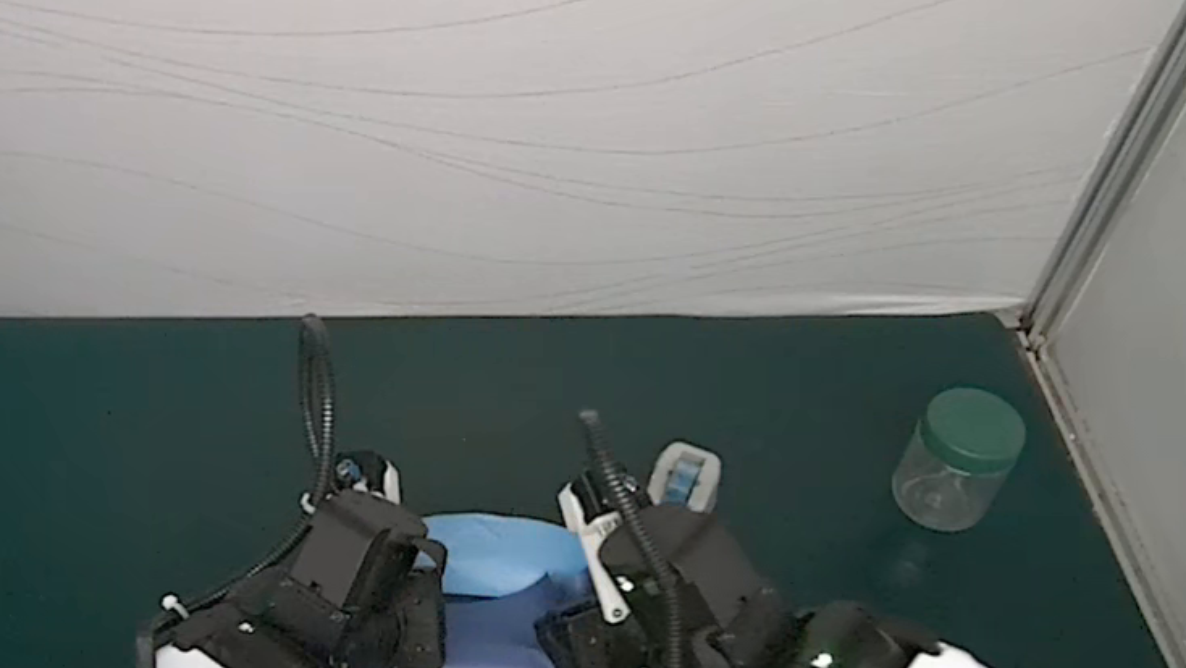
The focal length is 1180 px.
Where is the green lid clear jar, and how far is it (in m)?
(954, 473), 1.027 m
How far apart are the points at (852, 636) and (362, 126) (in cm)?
69.7
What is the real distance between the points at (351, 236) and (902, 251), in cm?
56.8
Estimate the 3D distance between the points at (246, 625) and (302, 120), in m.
0.607
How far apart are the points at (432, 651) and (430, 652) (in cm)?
0.2
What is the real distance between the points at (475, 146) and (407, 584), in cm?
56.2
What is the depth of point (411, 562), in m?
0.678
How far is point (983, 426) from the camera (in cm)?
102.0
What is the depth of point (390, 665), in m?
0.747
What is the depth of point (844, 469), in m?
1.092
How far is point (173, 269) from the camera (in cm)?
123.0
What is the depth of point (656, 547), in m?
0.615
